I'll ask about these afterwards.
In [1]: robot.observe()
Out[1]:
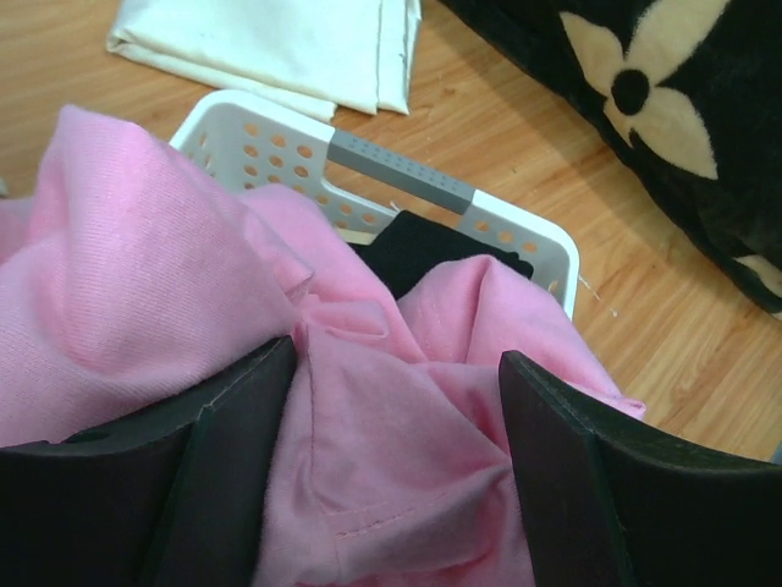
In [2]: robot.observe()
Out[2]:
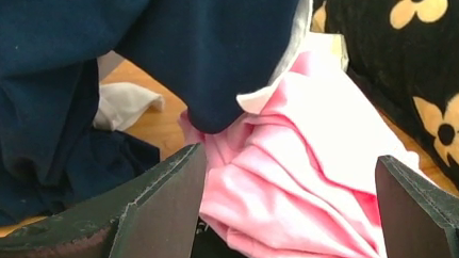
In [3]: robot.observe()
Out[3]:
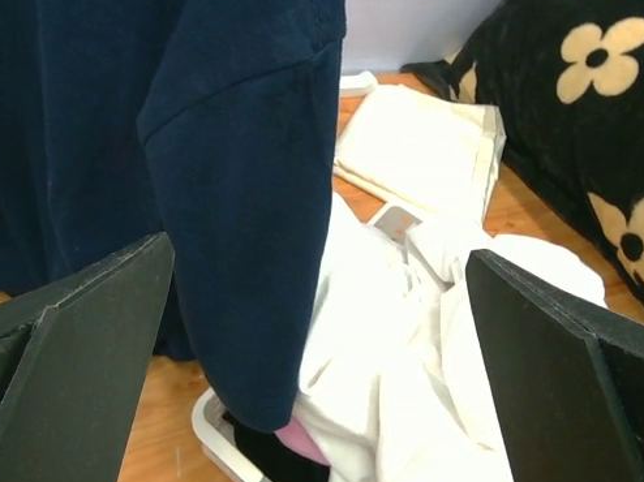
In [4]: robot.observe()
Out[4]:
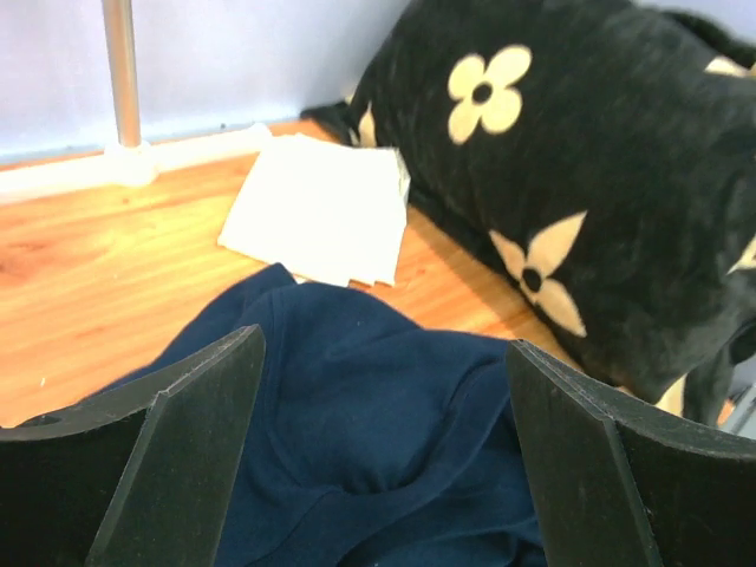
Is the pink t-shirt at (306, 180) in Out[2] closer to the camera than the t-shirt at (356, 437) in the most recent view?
no

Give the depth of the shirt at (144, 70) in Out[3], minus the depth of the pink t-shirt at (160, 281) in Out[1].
126 mm

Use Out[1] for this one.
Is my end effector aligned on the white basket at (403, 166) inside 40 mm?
yes

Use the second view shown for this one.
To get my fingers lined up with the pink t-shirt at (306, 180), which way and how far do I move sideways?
right 9 mm

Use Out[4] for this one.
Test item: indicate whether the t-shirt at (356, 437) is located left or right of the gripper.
left

